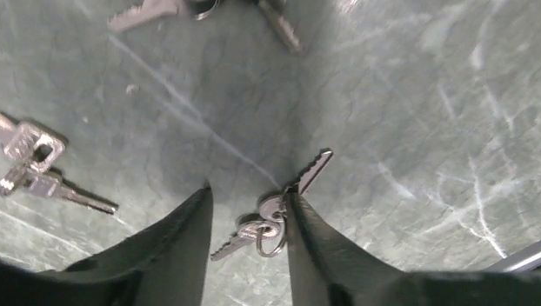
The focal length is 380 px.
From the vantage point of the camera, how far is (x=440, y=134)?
130mm

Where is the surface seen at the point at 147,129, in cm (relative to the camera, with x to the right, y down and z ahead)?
(-4.2, -0.8, 12.6)

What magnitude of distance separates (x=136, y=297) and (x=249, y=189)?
0.085m

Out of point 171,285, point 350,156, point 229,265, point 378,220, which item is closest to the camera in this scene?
point 171,285

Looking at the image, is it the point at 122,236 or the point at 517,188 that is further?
the point at 122,236

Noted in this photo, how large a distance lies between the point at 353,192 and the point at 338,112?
4.2 centimetres

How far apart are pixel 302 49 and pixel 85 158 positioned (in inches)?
3.47

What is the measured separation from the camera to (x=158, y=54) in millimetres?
107

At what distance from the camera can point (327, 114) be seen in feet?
0.403

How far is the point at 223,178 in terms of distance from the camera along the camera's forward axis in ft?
0.474

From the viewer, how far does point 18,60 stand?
107mm

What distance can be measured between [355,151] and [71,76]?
0.314 feet

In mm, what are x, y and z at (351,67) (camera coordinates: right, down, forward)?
(24, -25, 110)

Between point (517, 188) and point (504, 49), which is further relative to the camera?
point (517, 188)

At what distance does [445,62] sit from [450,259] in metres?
0.121

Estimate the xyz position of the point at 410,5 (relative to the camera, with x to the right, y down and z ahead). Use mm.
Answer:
(36, -38, 98)

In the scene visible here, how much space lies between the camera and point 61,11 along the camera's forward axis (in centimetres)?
9.7

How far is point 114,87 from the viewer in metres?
0.114

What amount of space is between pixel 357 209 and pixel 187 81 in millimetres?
89

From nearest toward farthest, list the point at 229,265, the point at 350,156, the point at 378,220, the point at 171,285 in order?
the point at 171,285, the point at 350,156, the point at 378,220, the point at 229,265

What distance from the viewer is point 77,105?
0.391 ft

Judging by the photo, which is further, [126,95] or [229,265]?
[229,265]

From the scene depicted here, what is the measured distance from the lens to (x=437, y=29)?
0.103 metres
